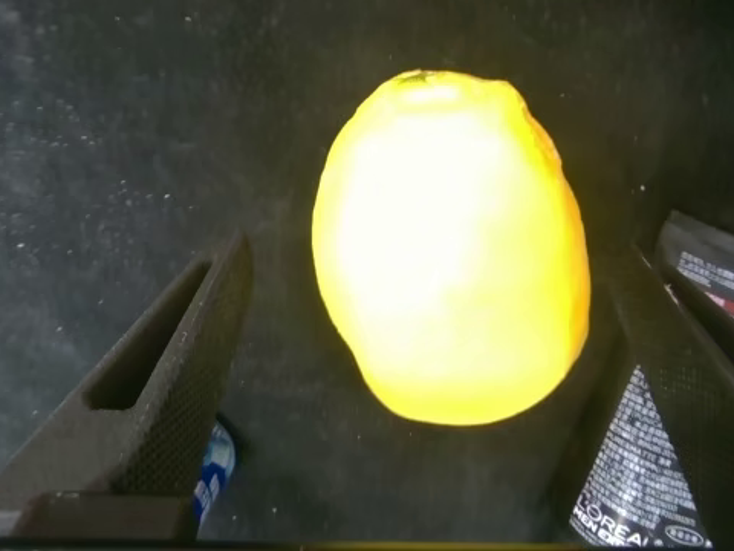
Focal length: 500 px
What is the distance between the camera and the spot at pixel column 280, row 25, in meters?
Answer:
Maybe 0.123 m.
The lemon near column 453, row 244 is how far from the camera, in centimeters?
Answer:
8.9 cm.
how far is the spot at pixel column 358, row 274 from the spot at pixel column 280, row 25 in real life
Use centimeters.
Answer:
I get 7.0 cm.
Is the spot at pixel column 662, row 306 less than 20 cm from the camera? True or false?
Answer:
true
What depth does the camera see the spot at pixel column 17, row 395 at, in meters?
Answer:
I'd estimate 0.190 m.
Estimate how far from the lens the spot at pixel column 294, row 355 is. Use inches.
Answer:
It's roughly 6.6 in from the lens.
